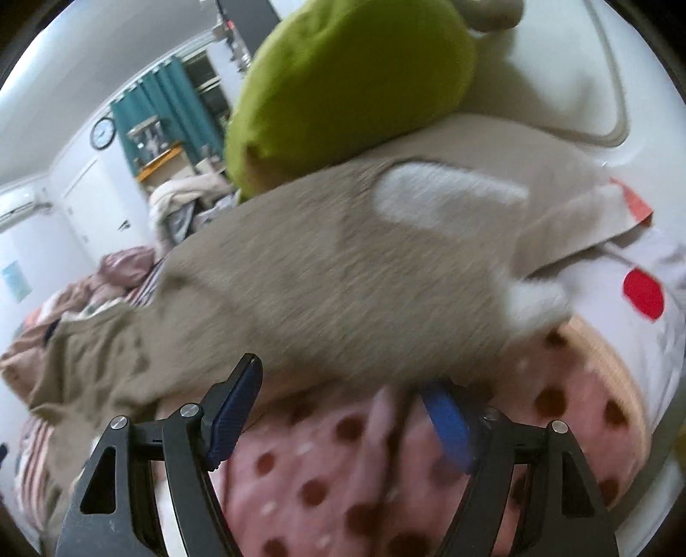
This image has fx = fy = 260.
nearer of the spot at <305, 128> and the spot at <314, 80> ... The spot at <314, 80>
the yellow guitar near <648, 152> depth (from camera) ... Yellow guitar not visible
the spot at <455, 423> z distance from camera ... 71 millimetres
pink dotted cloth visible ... Yes
